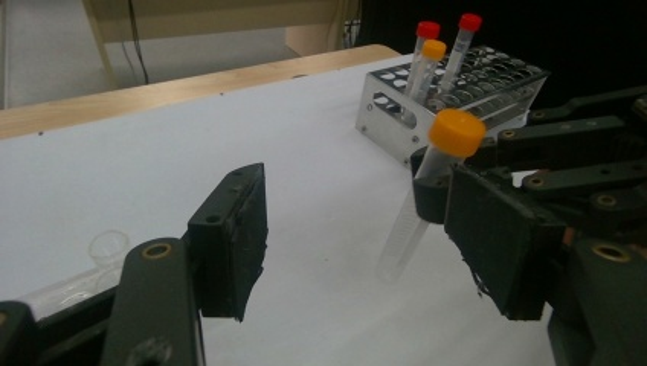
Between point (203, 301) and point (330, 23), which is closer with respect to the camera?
point (203, 301)

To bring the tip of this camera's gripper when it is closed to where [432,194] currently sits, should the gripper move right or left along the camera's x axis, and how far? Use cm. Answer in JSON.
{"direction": "right", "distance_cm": 3.8}

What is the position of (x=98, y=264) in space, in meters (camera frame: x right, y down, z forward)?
(-0.091, 0.033, 0.133)

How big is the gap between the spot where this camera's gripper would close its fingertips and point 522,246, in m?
0.054

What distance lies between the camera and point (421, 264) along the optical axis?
27.7 cm

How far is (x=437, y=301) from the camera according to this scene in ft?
0.831

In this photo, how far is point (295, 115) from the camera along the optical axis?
42.4 centimetres

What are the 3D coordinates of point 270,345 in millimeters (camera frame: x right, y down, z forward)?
(-34, 106, 216)

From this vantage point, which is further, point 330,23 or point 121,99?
point 330,23

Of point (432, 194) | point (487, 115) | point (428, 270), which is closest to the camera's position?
point (432, 194)

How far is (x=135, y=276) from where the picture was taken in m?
0.061

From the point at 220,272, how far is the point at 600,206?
12.6 centimetres

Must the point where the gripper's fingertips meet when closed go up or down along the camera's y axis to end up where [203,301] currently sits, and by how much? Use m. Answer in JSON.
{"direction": "down", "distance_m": 0.025}

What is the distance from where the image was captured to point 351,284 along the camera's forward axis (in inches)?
10.08

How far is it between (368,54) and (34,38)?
7.854ft

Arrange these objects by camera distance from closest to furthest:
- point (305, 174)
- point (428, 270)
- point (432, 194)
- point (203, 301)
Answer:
point (203, 301) → point (432, 194) → point (428, 270) → point (305, 174)

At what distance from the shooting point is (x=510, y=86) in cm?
39.0

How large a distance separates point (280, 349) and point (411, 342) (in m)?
0.090

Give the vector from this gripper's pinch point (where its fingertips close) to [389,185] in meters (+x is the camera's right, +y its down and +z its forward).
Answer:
(0.060, 0.000, 0.235)

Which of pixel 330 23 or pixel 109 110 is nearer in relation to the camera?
pixel 109 110

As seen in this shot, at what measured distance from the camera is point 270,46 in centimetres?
234.3

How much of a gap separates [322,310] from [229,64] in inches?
81.72

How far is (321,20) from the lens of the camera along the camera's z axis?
5.654 feet

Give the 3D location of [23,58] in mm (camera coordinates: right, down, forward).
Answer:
(-1655, -688, 1820)

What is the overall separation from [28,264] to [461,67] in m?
0.465

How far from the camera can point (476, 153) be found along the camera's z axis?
0.536ft

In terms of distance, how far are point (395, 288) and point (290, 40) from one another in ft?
7.740
